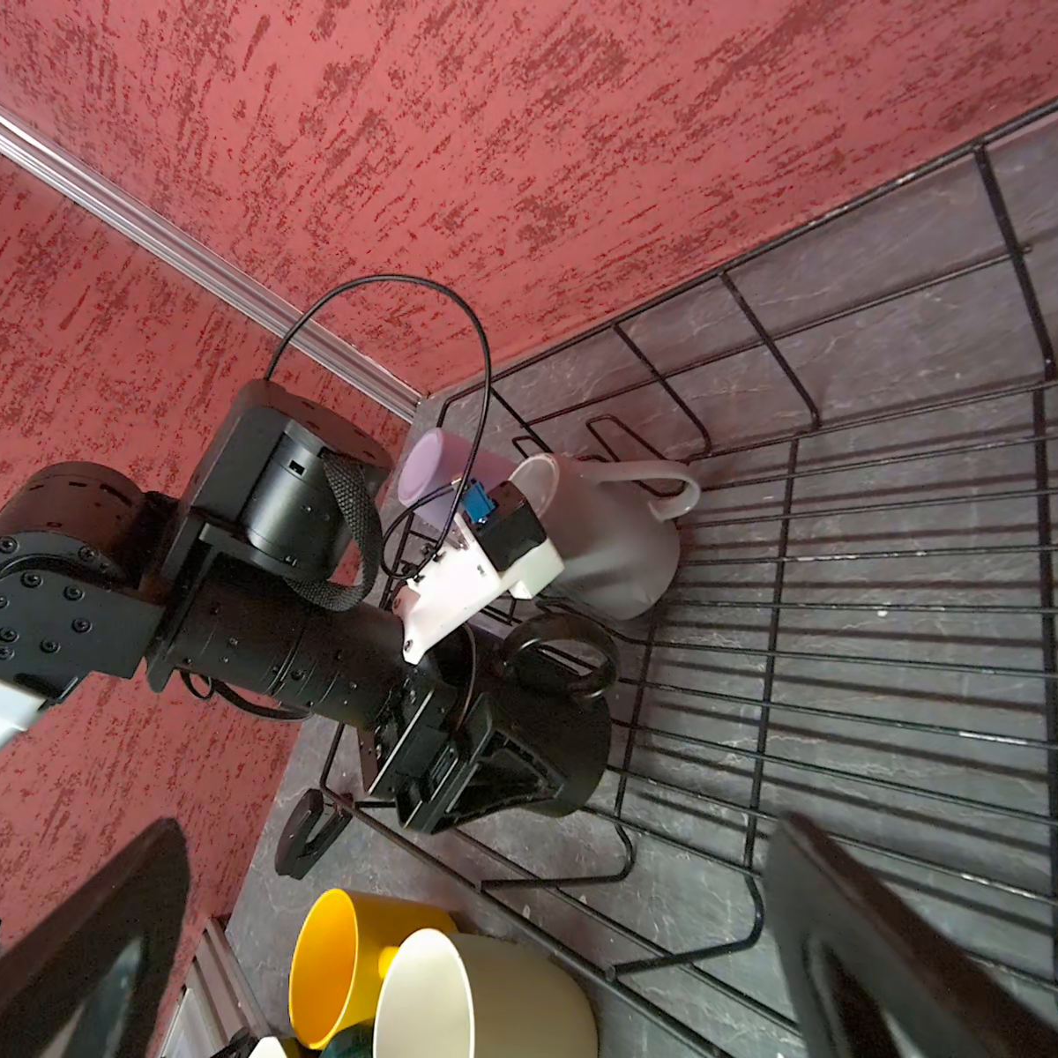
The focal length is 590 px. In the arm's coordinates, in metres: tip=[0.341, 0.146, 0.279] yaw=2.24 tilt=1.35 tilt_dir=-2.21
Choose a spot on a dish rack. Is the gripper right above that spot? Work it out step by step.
Dish rack: at (945, 651)
Where the gripper would land: (1011, 1015)
Offset right in the picture ≈ 0.042 m (as if seen from straight overhead; perspective puts the point's pixel left of the landing spot)
Offset up in the picture ≈ 0.124 m
Picture right, in the arm's axes = (cos(yaw), sin(yaw)) = (cos(2.24), sin(2.24)) = (-0.620, 0.784)
Picture up, in the arm's axes = (-sin(yaw), cos(yaw)) = (-0.784, -0.620)
Move = offset right * picture right + offset up * picture up = 0.042 * (-0.620, 0.784) + 0.124 * (-0.784, -0.620) = (-0.123, -0.044) m
New position = tip + move = (0.341, 0.146) + (-0.123, -0.044) = (0.218, 0.102) m
Distance to move = sqrt((-0.123)^2 + (-0.044)^2) = 0.131 m
Lined up (within 0.02 m)? 0.131 >= 0.02, so no
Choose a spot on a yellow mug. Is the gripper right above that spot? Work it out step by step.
Yellow mug: at (375, 916)
Where the gripper would land: (1011, 1015)
Offset right in the picture ≈ -0.305 m
Offset up in the picture ≈ 0.064 m
Picture right, in the arm's axes = (cos(yaw), sin(yaw)) = (cos(2.24), sin(2.24)) = (-0.620, 0.784)
Picture up, in the arm's axes = (-sin(yaw), cos(yaw)) = (-0.784, -0.620)
Move = offset right * picture right + offset up * picture up = -0.305 * (-0.620, 0.784) + 0.064 * (-0.784, -0.620) = (0.139, -0.279) m
New position = tip + move = (0.341, 0.146) + (0.139, -0.279) = (0.480, -0.133) m
Distance to move = sqrt(0.139^2 + (-0.279)^2) = 0.312 m
Lined up (within 0.02 m)? 0.312 >= 0.02, so no
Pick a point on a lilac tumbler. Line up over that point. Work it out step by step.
Lilac tumbler: at (434, 465)
Where the gripper would land: (1011, 1015)
Offset right in the picture ≈ -0.152 m
Offset up in the picture ≈ 0.288 m
Picture right, in the arm's axes = (cos(yaw), sin(yaw)) = (cos(2.24), sin(2.24)) = (-0.620, 0.784)
Picture up, in the arm's axes = (-sin(yaw), cos(yaw)) = (-0.784, -0.620)
Move = offset right * picture right + offset up * picture up = -0.152 * (-0.620, 0.784) + 0.288 * (-0.784, -0.620) = (-0.132, -0.298) m
New position = tip + move = (0.341, 0.146) + (-0.132, -0.298) = (0.209, -0.152) m
Distance to move = sqrt((-0.132)^2 + (-0.298)^2) = 0.326 m
Lined up to begin with (within 0.02 m)? 0.326 >= 0.02, so no
